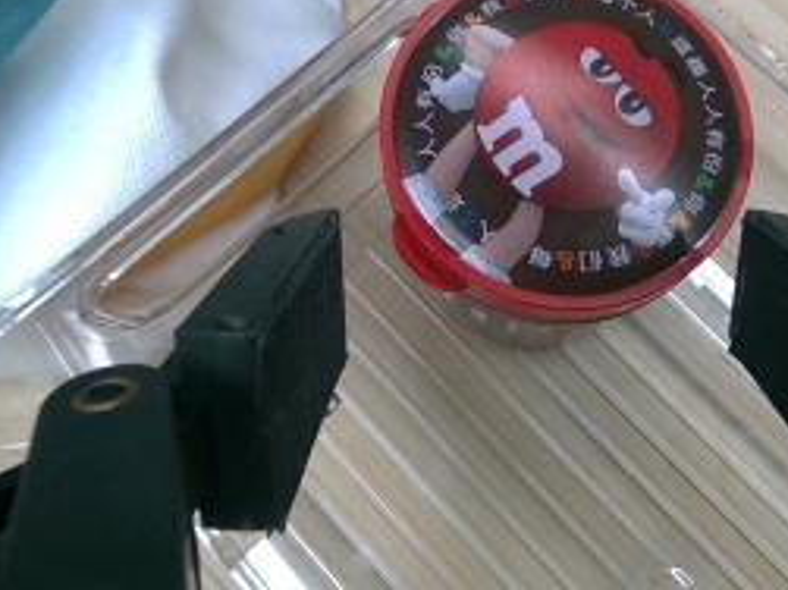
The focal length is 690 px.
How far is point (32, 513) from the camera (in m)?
0.051
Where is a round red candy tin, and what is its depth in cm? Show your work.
Position in the image: (569, 114)
Edges: (381, 142), (751, 142)
Apparent size = 751 - 381 = 370 px
Physical size: about 6.3 cm
Depth = focal length * physical size / apparent size = 690 * 6.3 / 370 = 11.7 cm
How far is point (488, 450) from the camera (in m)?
0.176
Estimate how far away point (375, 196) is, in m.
0.194
